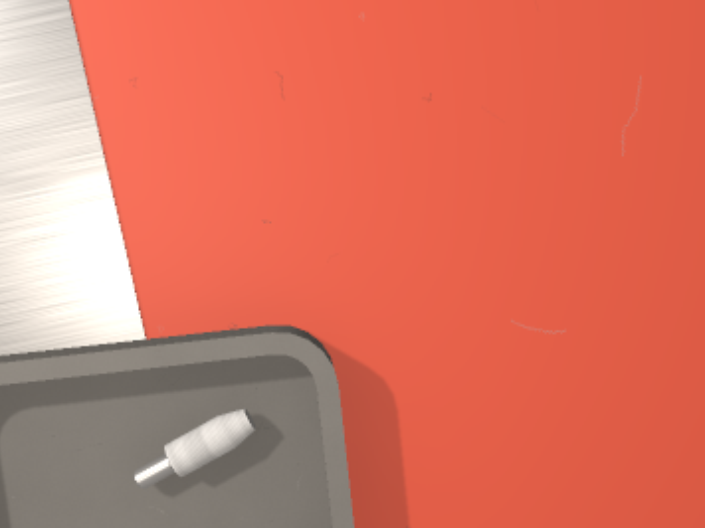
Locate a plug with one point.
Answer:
(197, 447)

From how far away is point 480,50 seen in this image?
0.203 meters

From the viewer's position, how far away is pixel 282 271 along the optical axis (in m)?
0.202

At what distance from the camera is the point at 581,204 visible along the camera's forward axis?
0.680 feet

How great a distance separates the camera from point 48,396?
0.642 ft

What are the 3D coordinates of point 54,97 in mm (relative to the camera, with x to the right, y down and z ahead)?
(-77, -43, 195)

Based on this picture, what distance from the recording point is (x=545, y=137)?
0.675 feet

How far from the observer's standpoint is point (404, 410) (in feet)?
0.679

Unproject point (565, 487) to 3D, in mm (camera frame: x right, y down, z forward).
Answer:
(58, 61, 211)

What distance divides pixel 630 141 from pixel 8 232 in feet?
0.539

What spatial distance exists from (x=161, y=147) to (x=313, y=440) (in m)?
0.087

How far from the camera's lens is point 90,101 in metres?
0.196

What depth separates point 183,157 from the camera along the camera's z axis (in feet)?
0.652
